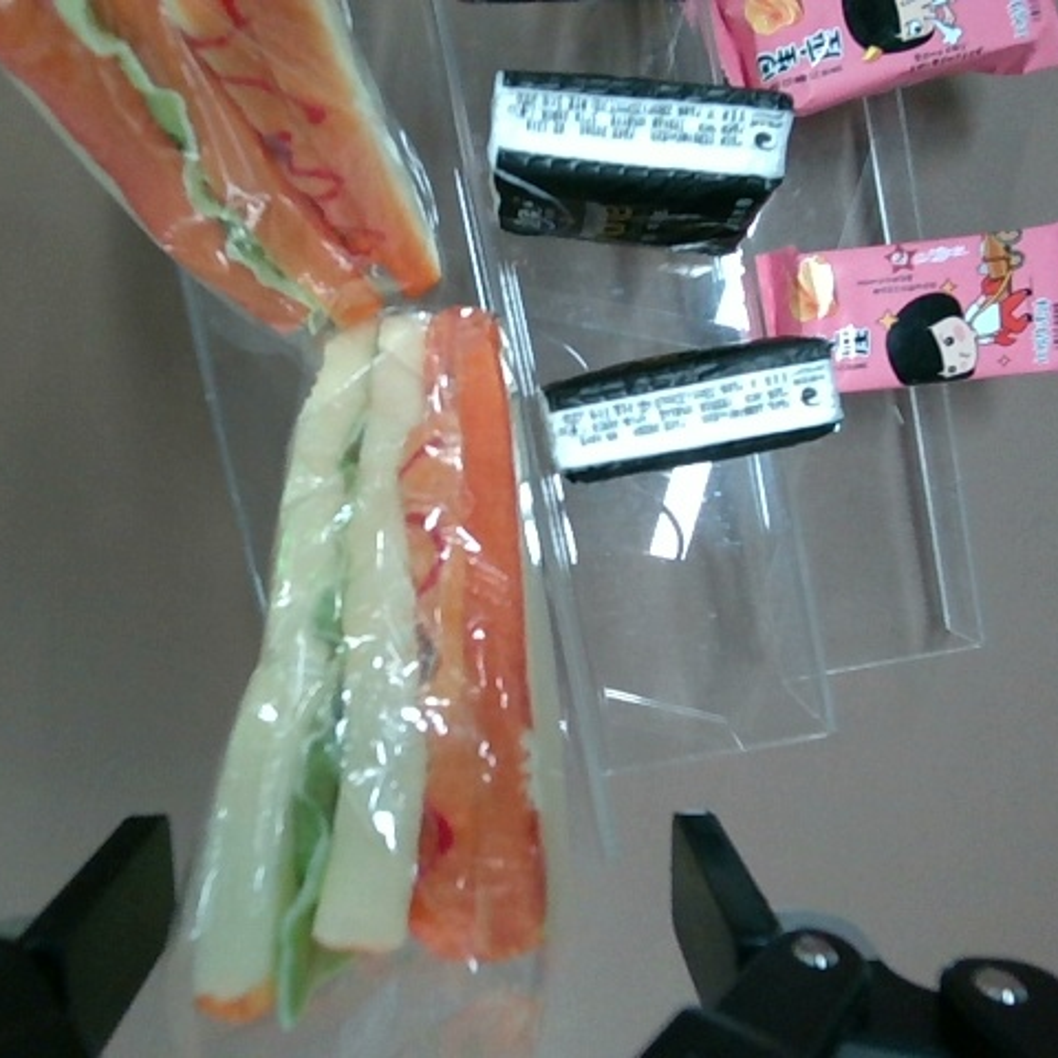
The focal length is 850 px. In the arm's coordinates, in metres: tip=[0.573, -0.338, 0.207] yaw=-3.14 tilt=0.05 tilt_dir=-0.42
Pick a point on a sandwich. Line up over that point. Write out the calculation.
Sandwich: at (386, 706)
Spot straight below the gripper: (430, 821)
Error right in the picture: about -0.004 m
Error up in the picture: about 0.027 m
Picture right, in the arm's axes = (cos(yaw), sin(yaw)) = (cos(-3.14), sin(-3.14)) = (-1.000, -0.002)
Picture up, in the arm's axes = (-sin(yaw), cos(yaw)) = (0.002, -1.000)
Move = error right * picture right + error up * picture up = -0.004 * (-1.000, -0.002) + 0.027 * (0.002, -1.000) = (0.004, -0.027) m
New position = tip + move = (0.573, -0.338) + (0.004, -0.027) = (0.577, -0.365) m
Distance to move = sqrt(0.004^2 + (-0.027)^2) = 0.027 m
Lined up before moving (within 0.02 m)? 0.027 >= 0.02, so no
